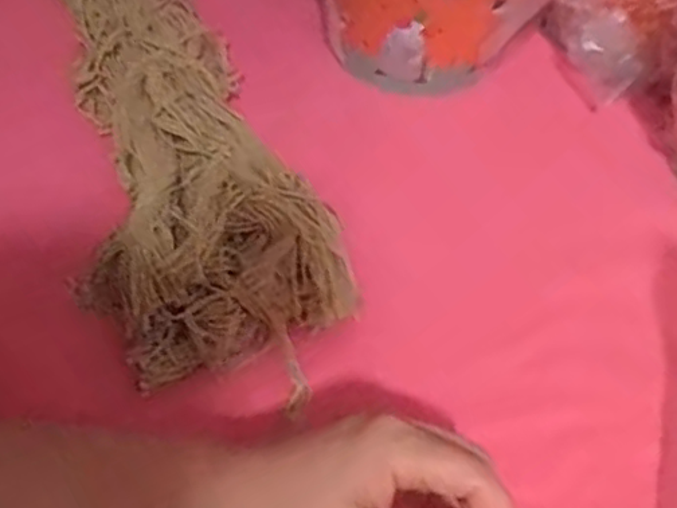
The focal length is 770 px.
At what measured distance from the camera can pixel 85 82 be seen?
51.4 centimetres

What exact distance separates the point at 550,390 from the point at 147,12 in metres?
0.348

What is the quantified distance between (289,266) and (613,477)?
0.195 m

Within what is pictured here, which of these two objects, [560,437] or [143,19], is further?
[143,19]

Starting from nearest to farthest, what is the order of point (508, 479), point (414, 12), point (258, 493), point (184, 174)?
point (258, 493), point (508, 479), point (184, 174), point (414, 12)

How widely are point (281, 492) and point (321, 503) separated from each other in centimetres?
1.6

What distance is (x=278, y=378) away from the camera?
0.408 metres

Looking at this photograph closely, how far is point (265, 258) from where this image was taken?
408 mm

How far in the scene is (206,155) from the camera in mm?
438

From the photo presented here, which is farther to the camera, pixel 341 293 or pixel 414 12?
pixel 414 12

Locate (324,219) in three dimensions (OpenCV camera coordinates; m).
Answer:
(-0.008, -0.019, 0.434)

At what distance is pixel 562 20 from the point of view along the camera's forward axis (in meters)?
0.565

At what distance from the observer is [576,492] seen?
392 mm

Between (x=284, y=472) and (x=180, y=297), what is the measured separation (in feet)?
0.405

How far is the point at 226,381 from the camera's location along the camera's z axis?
0.408 m

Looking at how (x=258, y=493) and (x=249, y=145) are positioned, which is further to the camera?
(x=249, y=145)

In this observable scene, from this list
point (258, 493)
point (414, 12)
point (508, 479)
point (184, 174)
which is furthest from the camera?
point (414, 12)

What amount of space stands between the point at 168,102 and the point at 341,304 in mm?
162

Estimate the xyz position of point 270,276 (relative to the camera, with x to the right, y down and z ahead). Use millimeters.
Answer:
(-36, 12, 408)

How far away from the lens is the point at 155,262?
0.392 meters

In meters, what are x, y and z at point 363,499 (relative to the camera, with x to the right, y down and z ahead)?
(0.009, 0.097, 0.305)

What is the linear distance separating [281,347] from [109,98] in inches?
8.00

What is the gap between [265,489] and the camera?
304 millimetres
